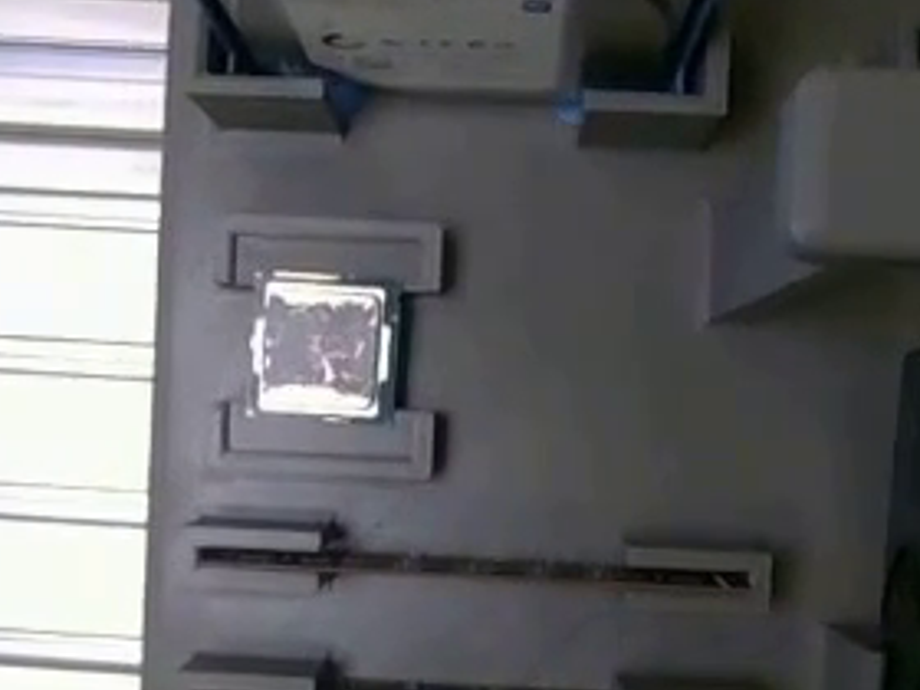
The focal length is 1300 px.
1. open gripper how much for the square processor chip, in mm?
In reality, the square processor chip is 34 millimetres wide.
2. How much distance separates the camera from the square processor chip, in mm?
Relative to the camera, the square processor chip sits at a depth of 325 millimetres.
